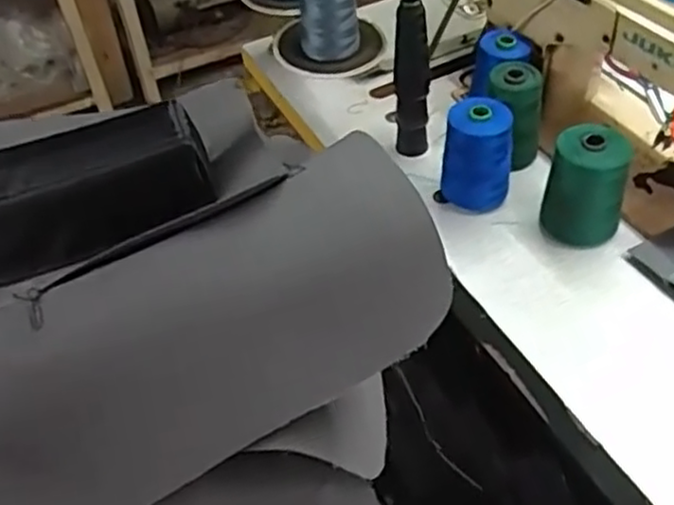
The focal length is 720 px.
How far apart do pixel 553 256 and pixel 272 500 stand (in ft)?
1.555

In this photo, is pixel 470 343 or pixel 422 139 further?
pixel 422 139

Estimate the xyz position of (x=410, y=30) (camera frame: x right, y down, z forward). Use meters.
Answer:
(0.077, -0.234, 0.736)

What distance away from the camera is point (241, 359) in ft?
1.083

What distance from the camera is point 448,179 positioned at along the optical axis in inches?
30.84

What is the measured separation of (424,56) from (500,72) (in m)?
0.087

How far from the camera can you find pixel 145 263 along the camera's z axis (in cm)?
33.2

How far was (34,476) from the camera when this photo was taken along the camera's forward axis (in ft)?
0.978

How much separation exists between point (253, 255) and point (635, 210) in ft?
1.881

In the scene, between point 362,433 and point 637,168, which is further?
point 637,168

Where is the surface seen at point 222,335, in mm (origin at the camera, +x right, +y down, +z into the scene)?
(-50, 36, 329)

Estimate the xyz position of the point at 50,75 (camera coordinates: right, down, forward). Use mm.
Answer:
(-806, -505, 2060)

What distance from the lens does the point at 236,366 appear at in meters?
0.329

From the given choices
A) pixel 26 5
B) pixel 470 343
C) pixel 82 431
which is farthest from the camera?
pixel 26 5

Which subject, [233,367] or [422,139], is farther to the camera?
[422,139]

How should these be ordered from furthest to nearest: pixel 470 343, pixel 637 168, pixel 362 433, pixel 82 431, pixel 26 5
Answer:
pixel 26 5
pixel 637 168
pixel 470 343
pixel 362 433
pixel 82 431

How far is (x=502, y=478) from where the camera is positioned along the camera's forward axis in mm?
710

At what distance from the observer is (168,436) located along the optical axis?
317mm

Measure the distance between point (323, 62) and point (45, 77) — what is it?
5.161 feet

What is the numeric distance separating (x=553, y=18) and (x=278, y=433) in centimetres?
62.6

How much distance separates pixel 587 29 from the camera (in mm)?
758

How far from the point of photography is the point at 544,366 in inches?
25.55

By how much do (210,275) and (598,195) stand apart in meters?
0.486
